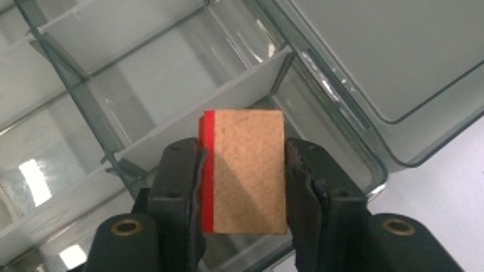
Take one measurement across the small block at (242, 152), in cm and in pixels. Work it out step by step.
Physical size ≈ 3.0 cm
Opposite edges: (242, 109), (242, 234)
Size in the image = 234 − 109 = 125 px
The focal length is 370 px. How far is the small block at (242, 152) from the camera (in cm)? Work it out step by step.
Depth = focal length × physical size ÷ size in the image = 370 × 3.0 ÷ 125 = 8.9 cm
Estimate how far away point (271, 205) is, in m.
0.086
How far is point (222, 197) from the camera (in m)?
0.087
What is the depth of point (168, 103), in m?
0.150
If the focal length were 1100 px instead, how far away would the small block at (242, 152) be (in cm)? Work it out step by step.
Depth = focal length × physical size ÷ size in the image = 1100 × 3.0 ÷ 125 = 26.4 cm
